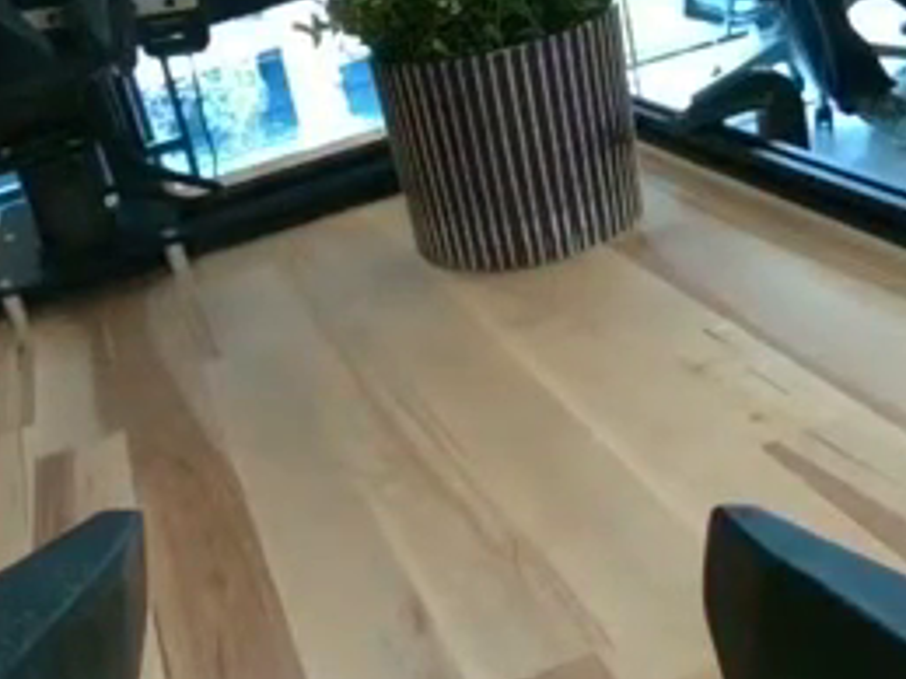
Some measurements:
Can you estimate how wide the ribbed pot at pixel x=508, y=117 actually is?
Around 4.8 in

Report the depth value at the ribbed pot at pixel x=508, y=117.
Around 22.1 in

